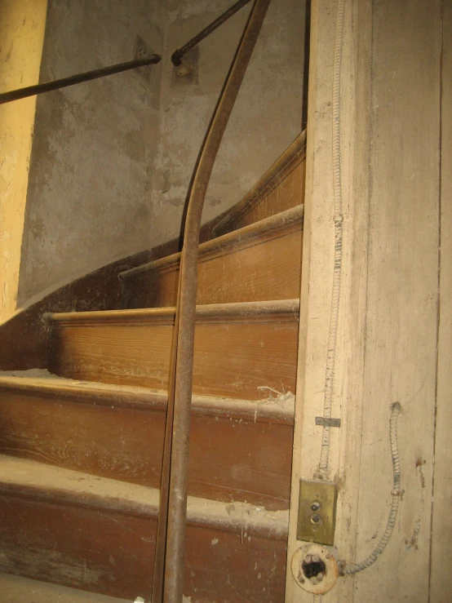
Say the depth of the braided electrical cord at pixel x=394, y=497. 1.06 meters.
Checking: how far is the braided electrical cord at pixel x=394, y=497 from the curved stair nosing at pixel x=201, y=314? 0.63 meters.
How far into the scene is the round metal escutcheon, counting from the camera? 1.04 meters.
Kindly provide the distance between the round metal escutcheon at pixel x=315, y=568 and the point at x=398, y=218. 0.69 meters.
Is the gap between the camera and the curved stair nosing at pixel x=201, y=314 smaller than 1 meter? True or false? False.
